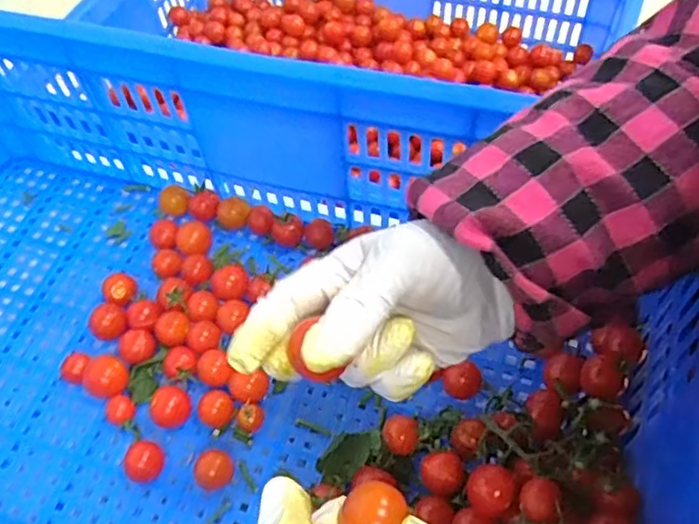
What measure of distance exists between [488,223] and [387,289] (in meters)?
0.049

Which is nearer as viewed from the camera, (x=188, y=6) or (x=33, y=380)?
(x=33, y=380)

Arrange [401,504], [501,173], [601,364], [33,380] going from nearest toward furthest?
[401,504] → [501,173] → [601,364] → [33,380]

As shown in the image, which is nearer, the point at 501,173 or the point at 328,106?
the point at 501,173

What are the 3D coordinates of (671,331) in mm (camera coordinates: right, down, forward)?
(188, 41, 366)

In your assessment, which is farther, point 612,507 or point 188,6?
point 188,6

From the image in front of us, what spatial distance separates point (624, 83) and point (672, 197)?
5.8cm

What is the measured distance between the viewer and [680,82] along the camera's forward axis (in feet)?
0.868

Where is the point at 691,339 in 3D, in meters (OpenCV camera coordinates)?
(0.180, 0.041, 0.330)

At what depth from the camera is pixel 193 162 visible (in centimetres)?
51.0

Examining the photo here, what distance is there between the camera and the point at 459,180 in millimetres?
270

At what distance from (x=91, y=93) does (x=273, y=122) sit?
156 mm

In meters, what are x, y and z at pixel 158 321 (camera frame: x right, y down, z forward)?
(-0.142, 0.044, 0.466)

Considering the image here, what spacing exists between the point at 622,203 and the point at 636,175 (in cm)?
1.3

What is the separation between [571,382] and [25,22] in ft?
1.487

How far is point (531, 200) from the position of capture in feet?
0.838

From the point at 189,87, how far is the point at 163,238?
0.135 m

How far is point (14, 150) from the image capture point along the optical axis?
0.574 meters

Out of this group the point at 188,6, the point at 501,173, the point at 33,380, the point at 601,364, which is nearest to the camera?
the point at 501,173

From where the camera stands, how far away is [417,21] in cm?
80.4

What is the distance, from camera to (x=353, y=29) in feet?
2.622

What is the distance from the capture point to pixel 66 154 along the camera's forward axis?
0.572m

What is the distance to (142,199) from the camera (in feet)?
1.828
